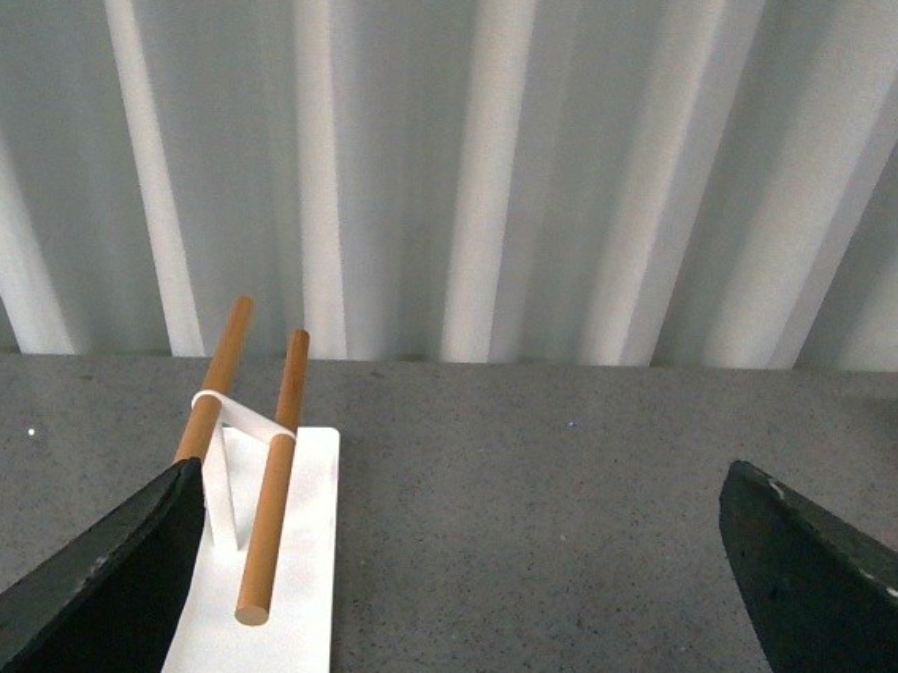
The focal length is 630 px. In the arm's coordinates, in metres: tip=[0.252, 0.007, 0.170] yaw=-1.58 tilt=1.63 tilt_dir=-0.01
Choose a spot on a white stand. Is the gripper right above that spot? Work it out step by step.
White stand: pixel (228, 672)
Going straight down, the gripper lands: below the picture
Error right in the picture ≈ -0.100 m
Error up in the picture ≈ 0.164 m
Picture right, in the arm's axes = (cos(yaw), sin(yaw)) = (cos(-1.58), sin(-1.58)) = (-0.009, -1.000)
Picture up, in the arm's axes = (-sin(yaw), cos(yaw)) = (1.000, -0.009)
Move = error right × picture right + error up × picture up = -0.100 × (-0.009, -1.000) + 0.164 × (1.000, -0.009) = (0.165, 0.099) m
New position = tip + move = (0.252, 0.007) + (0.165, 0.099) = (0.417, 0.106) m
Distance to move = √(0.165² + 0.099²) = 0.192 m
Lined up (within 0.02 m)? 0.192 ≥ 0.02, so no
